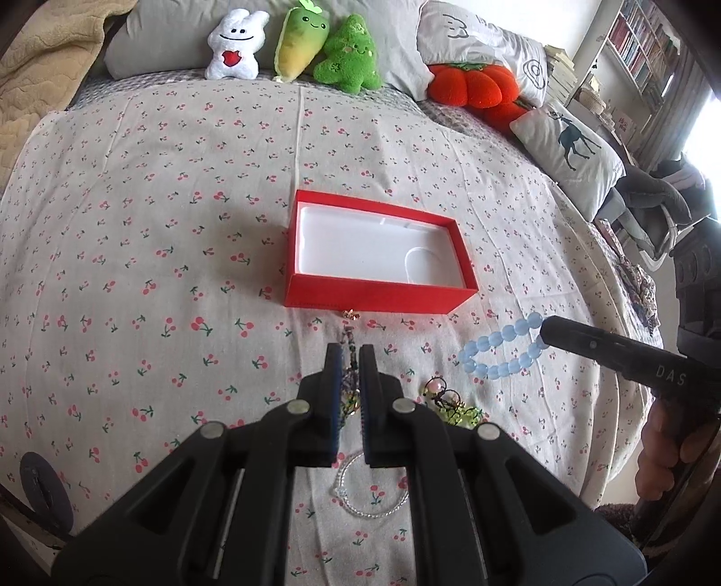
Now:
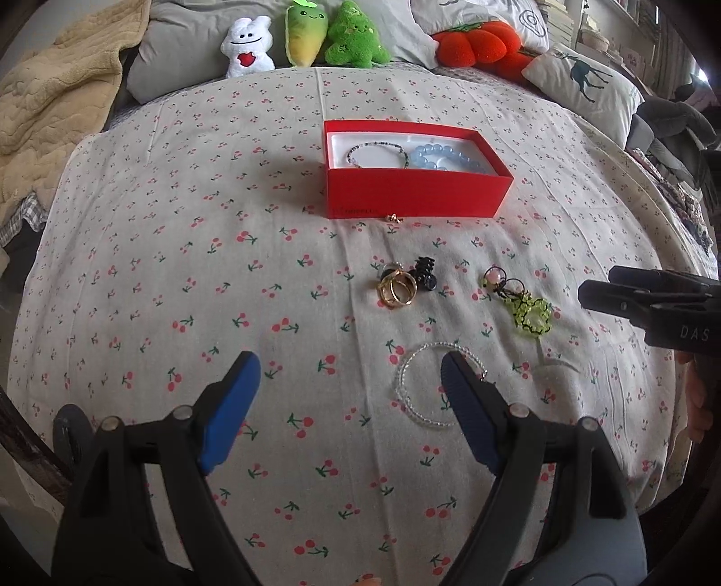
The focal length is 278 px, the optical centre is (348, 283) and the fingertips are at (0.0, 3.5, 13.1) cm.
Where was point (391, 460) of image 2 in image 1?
[331, 541]
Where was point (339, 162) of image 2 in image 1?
[306, 248]
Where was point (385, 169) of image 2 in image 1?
[351, 277]
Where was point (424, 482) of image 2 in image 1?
[355, 556]
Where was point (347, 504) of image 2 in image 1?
[297, 567]
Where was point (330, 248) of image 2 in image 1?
[284, 349]
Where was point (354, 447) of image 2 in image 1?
[302, 532]
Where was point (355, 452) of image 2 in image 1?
[303, 536]
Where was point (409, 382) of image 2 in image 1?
[347, 483]
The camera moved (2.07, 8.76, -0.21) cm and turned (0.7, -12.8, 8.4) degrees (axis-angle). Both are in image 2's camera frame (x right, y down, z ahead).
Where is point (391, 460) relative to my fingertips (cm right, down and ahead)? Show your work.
Match in image 1: (331, 541)
Lens distortion: too large to triangulate
Estimated depth ~ 13.4 cm
Right of the camera ~ 2.4 cm
Down from the camera ~ 10.1 cm
Offset = (right, down, depth) - fingertips = (2.4, 10.1, 13.4) - (0.0, 3.5, 13.1) = (2.4, 6.6, 0.3) cm
Is that point where the fingertips would close? no
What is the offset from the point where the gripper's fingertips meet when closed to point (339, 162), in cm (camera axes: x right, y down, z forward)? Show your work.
Match in image 1: (306, 248)
Lens distortion: too large to triangulate
Estimated depth ~ 23.9 cm
Right of the camera ~ -0.8 cm
Down from the camera ~ -11.2 cm
Offset = (right, down, depth) - fingertips = (-0.8, -11.2, 23.9) - (0.0, 3.5, 13.1) = (-0.8, -14.7, 10.8) cm
Is that point where the fingertips would close? no
